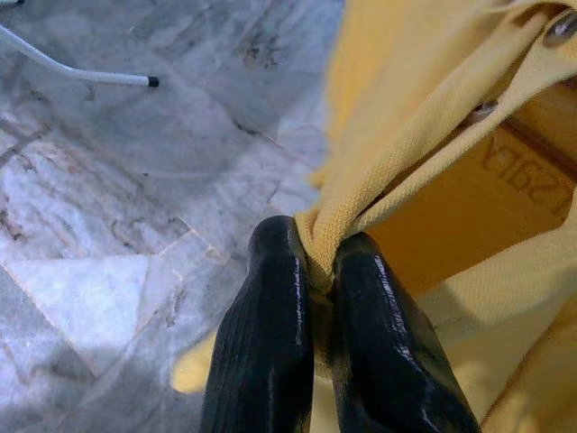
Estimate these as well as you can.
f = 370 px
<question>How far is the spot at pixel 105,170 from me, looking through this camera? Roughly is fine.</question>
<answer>86 centimeters.</answer>
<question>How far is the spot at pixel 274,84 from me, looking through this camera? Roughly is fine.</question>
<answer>106 centimeters.</answer>
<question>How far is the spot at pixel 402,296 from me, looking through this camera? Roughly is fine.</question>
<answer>7 centimeters.</answer>
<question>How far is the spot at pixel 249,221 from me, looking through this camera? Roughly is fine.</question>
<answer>84 centimeters.</answer>
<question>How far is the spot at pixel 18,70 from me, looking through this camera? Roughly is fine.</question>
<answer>99 centimeters.</answer>
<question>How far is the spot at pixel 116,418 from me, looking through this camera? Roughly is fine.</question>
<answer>63 centimeters.</answer>
